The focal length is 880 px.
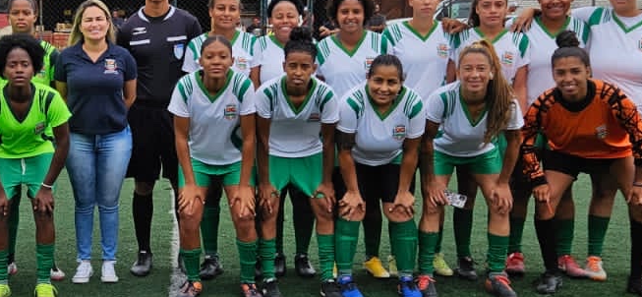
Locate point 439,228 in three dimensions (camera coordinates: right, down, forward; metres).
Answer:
(0.63, 0.44, 5.11)

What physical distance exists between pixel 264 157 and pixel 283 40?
0.88 meters

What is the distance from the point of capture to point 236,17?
17.3 ft

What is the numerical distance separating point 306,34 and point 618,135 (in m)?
1.75

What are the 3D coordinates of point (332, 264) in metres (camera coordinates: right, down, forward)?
(0.05, 0.64, 4.98)

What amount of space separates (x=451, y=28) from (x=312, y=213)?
146cm

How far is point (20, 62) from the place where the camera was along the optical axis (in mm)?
4505

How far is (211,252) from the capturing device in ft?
17.4

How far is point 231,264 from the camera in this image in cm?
559

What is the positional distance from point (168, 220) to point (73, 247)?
110 centimetres

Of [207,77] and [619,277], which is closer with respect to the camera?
[207,77]

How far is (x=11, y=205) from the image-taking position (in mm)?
4806

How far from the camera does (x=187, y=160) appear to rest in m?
4.73

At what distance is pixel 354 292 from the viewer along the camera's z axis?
16.0 feet

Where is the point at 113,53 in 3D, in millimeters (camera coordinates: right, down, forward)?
(-1191, -549, 4949)

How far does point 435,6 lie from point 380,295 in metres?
1.71

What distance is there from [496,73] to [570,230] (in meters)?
1.15

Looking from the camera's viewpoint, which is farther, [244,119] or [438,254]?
[438,254]

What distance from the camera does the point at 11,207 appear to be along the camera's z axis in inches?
190

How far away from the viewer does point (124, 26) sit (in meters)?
5.47

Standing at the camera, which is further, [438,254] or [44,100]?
[438,254]
